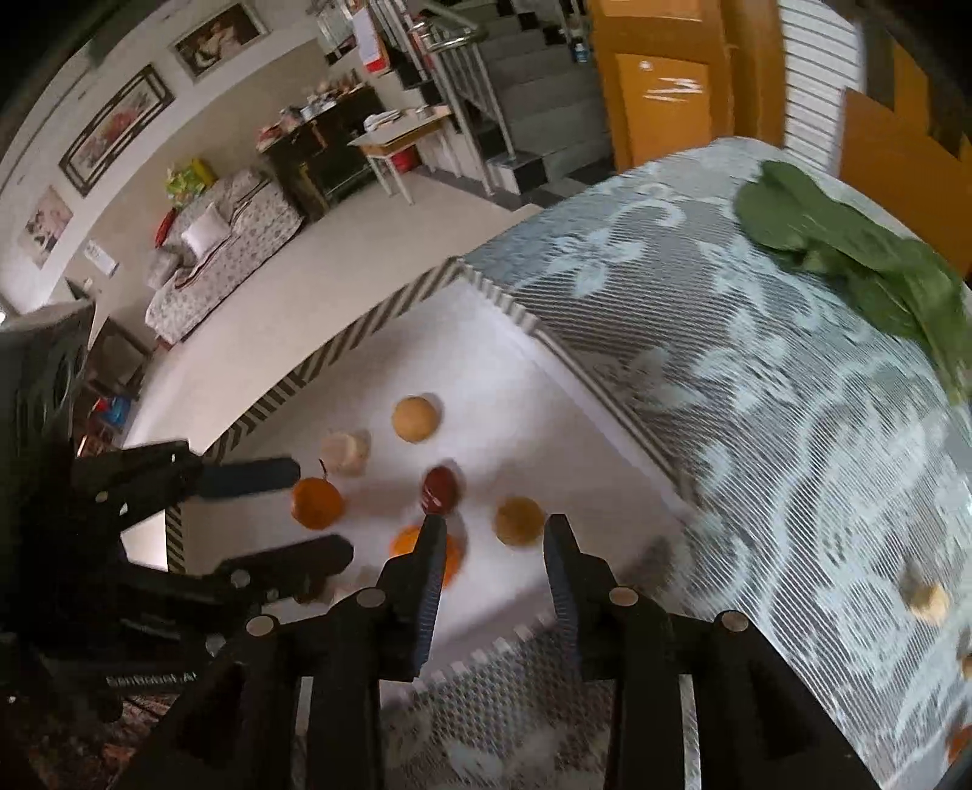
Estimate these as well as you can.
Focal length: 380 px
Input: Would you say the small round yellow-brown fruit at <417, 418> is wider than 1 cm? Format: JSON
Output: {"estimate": true}
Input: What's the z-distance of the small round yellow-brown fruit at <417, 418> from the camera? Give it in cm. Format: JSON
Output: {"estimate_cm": 21.9}
